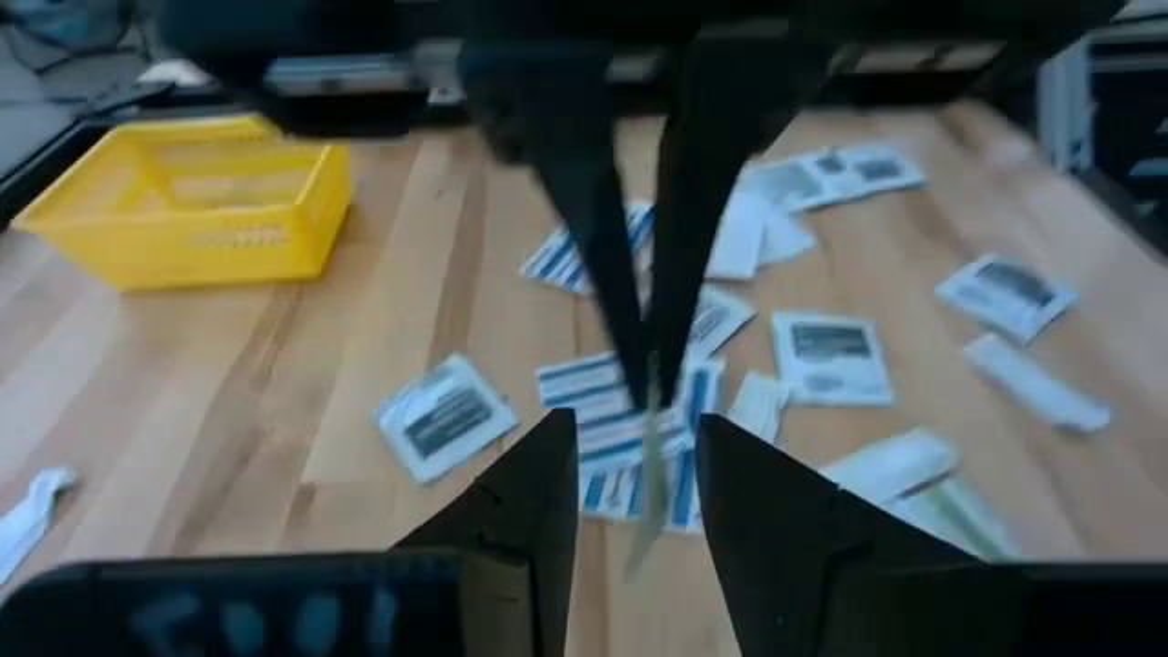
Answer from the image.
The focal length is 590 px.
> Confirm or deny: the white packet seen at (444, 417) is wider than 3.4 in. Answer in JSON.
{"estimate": false}
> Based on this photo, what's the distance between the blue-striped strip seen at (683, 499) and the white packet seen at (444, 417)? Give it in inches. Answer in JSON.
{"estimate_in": 4.4}
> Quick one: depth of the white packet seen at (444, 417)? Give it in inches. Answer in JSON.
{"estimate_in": 10.6}
